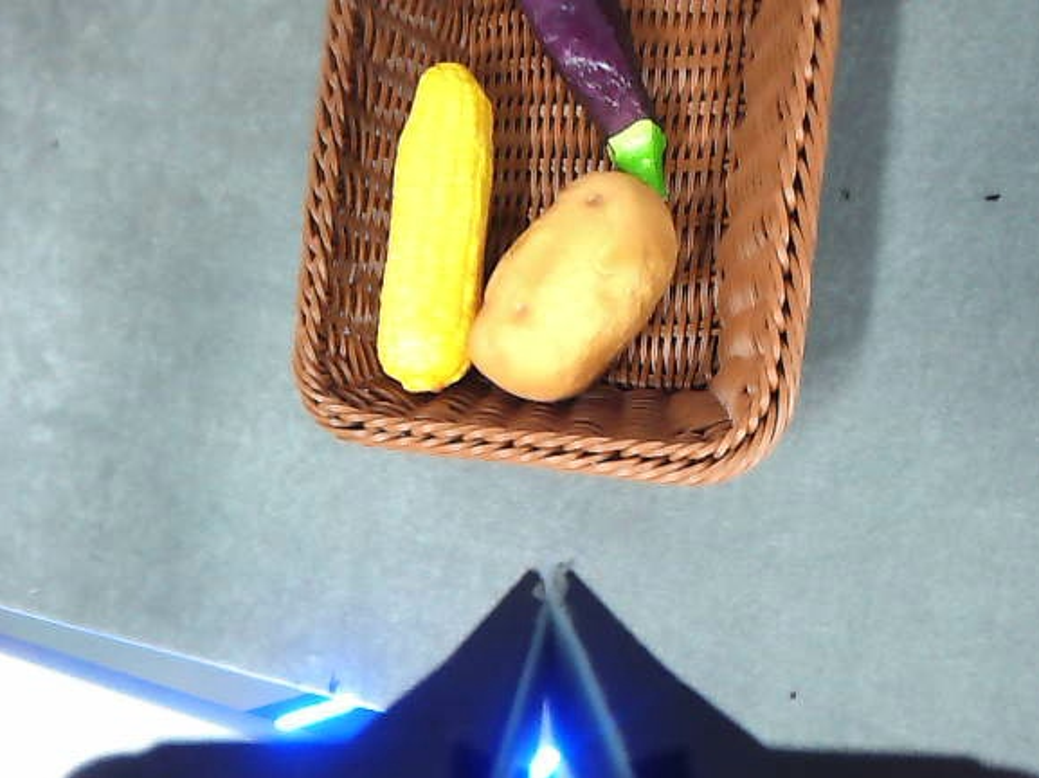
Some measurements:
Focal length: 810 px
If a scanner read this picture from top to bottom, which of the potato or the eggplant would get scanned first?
the eggplant

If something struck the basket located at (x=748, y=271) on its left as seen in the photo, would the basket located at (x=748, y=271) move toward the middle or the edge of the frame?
the edge

